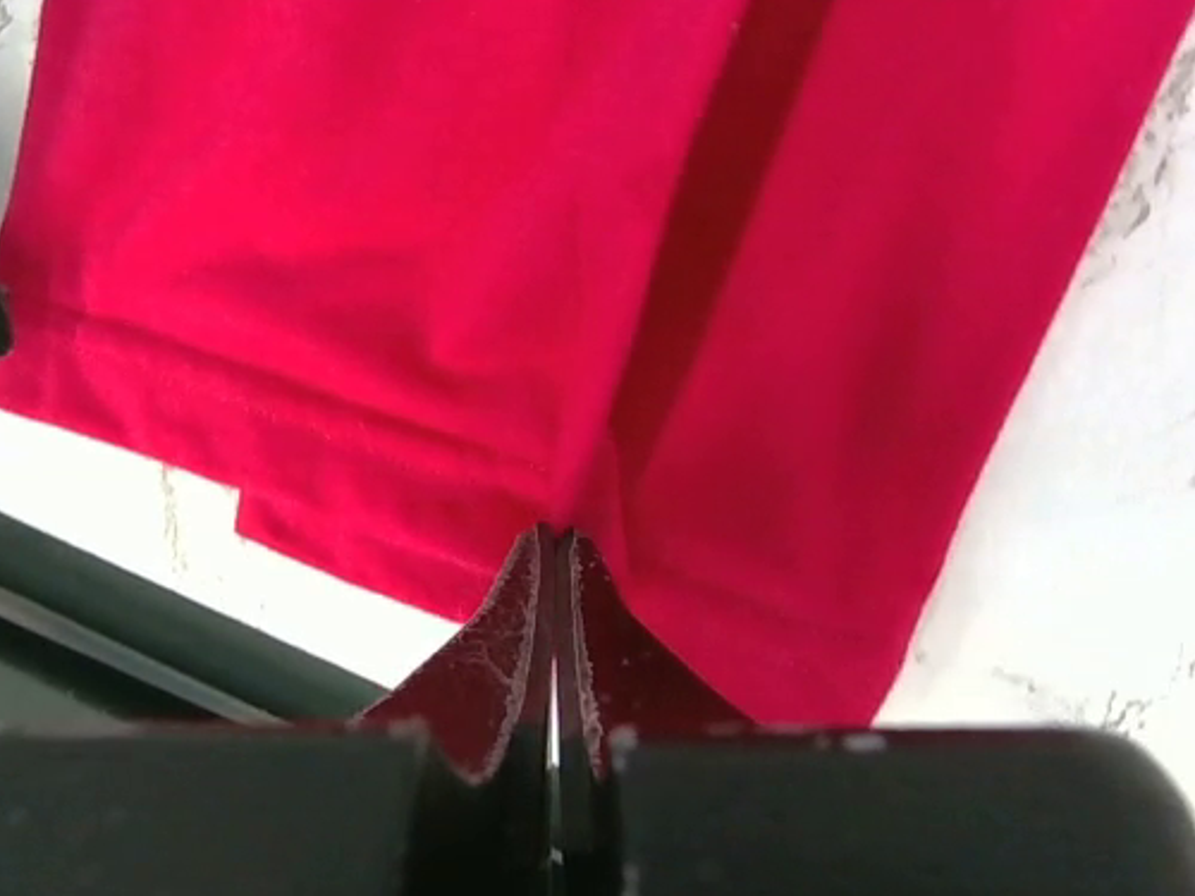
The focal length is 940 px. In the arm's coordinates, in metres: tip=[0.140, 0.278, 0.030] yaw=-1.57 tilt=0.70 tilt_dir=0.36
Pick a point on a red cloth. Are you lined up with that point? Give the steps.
Red cloth: at (639, 197)
Where the gripper would land if it went straight down: (580, 529)
Gap right in the picture ≈ 0.010 m
Gap up in the picture ≈ 0.056 m
Picture right, in the arm's axes = (cos(yaw), sin(yaw)) = (cos(-1.57), sin(-1.57)) = (0.001, -1.000)
Picture up, in the arm's axes = (-sin(yaw), cos(yaw)) = (1.000, 0.001)
Move = gap right * picture right + gap up * picture up = 0.010 * (0.001, -1.000) + 0.056 * (1.000, 0.001) = (0.056, -0.010) m
Goal = tip + move = (0.140, 0.278) + (0.056, -0.010) = (0.196, 0.268) m
Distance to move = sqrt(0.056^2 + (-0.010)^2) = 0.057 m
Lined up (within 0.02 m)? 0.057 >= 0.02, so no
